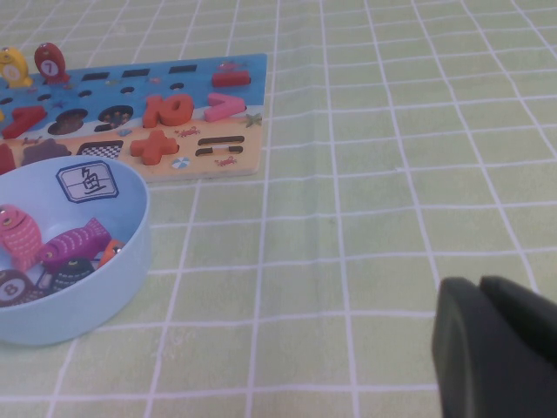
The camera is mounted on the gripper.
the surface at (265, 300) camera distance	28.6 cm
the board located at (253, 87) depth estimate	46.1 cm
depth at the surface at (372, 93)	43.4 cm
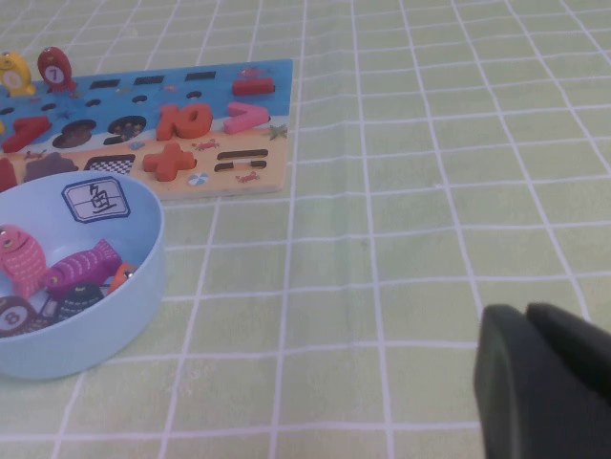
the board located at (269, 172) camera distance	38.6 cm
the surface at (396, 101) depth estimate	43.7 cm
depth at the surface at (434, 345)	26.8 cm
